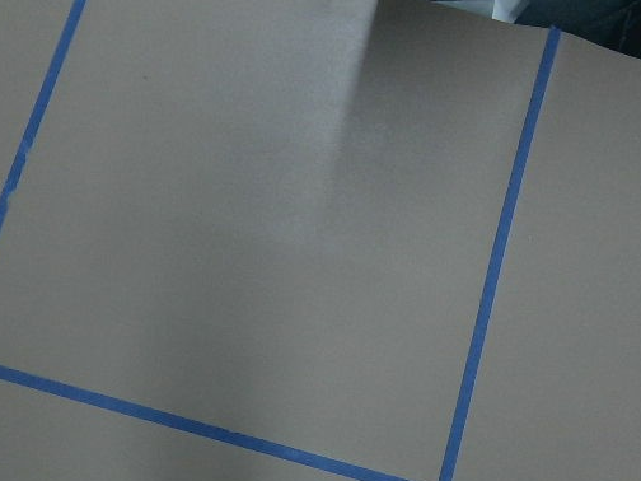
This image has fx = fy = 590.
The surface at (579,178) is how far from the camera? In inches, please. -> about 20.0 inches
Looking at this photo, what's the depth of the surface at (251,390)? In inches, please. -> about 18.0 inches
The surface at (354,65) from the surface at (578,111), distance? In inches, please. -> about 7.7 inches
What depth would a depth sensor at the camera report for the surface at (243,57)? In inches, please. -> about 20.0 inches
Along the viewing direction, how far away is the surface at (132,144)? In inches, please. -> about 19.2 inches
